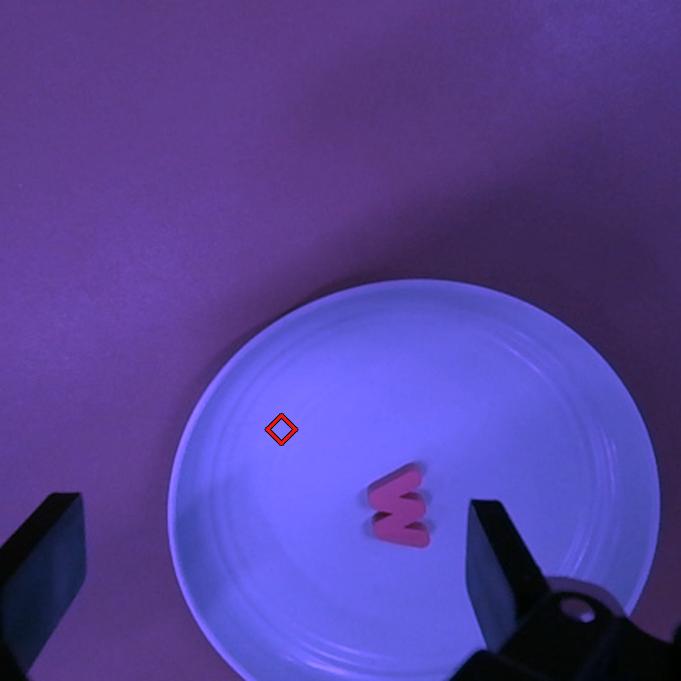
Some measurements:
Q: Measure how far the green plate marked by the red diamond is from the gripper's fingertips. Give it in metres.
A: 0.116 m
